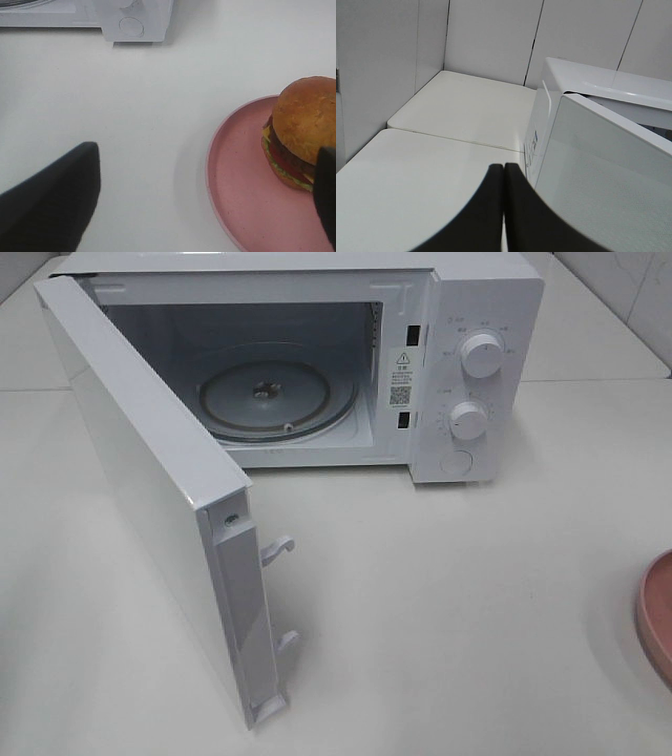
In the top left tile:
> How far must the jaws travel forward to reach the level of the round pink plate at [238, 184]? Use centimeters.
19.3 centimeters ahead.
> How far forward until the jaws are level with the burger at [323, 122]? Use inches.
Around 6.5 inches to go.
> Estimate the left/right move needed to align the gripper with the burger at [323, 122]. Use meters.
Maybe 0.096 meters to the right.
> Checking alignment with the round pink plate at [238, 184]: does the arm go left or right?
It's right for the round pink plate at [238, 184].
